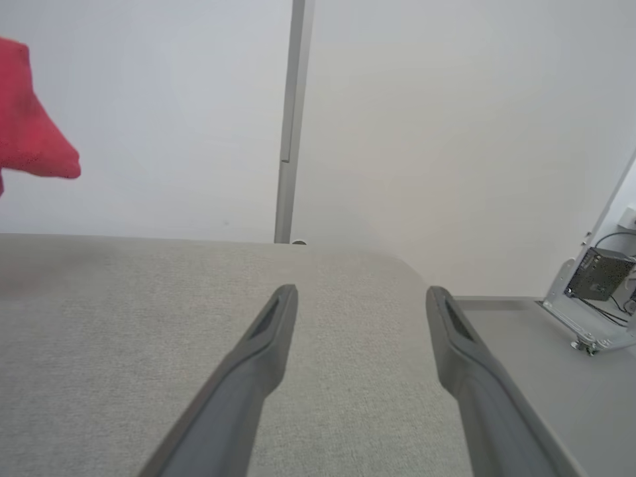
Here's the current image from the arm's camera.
- the depth at pixel <571, 179> in centimetres? Roughly is fine. Leave out the unit.
= 84
- How much greater is the camera distance to pixel <105, 240> than to pixel <205, 303> in centimetres? Roughly is fine. Leave out the unit.
= 10
- What's the camera depth reading for pixel <546, 232> in centimetres? Roughly is fine. Leave out the unit.
= 90
- Is pixel <399, 442> nearer than 30cm to the camera or not? (Y/N)
= Y.
- How much distance lies between pixel <546, 232> and pixel <105, 240>, point to point in centimetres? Roughly is fine. Leave out the unit.
= 106
- Between pixel <205, 303> and pixel <571, 179>, how far is it in centimetres? Roughly is fine. Leave out the unit.
= 99
